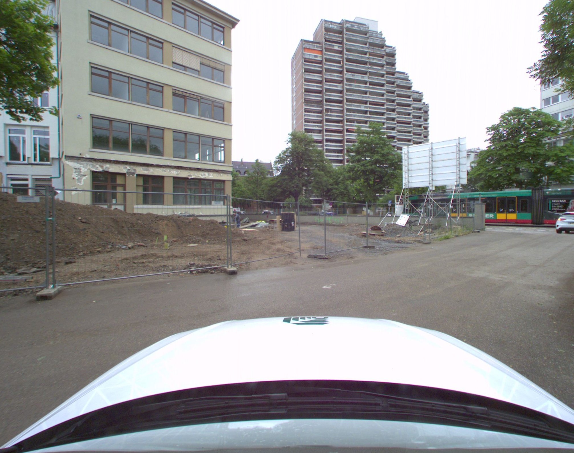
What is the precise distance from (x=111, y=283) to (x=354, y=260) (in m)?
6.62

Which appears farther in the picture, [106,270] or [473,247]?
[473,247]

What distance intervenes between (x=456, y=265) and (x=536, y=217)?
23.4 metres

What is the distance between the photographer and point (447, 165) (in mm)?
20480

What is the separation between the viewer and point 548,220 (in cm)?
2262

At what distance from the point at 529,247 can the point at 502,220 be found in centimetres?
1776

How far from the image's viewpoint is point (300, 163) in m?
38.5

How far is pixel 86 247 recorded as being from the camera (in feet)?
33.6

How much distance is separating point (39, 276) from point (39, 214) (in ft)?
16.1

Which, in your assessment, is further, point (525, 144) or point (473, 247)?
point (525, 144)

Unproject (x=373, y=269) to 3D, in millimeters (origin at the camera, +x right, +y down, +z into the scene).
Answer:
(2381, 1149, 7560)

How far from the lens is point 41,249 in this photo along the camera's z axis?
9133 mm

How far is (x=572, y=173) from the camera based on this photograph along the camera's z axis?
28.4 meters

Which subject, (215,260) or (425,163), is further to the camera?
(425,163)

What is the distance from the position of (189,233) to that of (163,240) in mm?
1368

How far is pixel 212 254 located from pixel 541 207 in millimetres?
27869

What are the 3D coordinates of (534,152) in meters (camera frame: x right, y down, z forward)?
(27.48, -8.10, 28.92)

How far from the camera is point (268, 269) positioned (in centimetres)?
784

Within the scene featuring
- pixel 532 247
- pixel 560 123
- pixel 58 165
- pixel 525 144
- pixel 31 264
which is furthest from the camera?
pixel 525 144

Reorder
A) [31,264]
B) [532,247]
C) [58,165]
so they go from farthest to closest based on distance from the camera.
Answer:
[58,165], [532,247], [31,264]

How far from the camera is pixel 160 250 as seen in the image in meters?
11.4

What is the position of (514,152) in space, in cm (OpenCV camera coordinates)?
(2607, -836, 3000)

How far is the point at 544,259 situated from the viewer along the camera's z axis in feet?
26.9
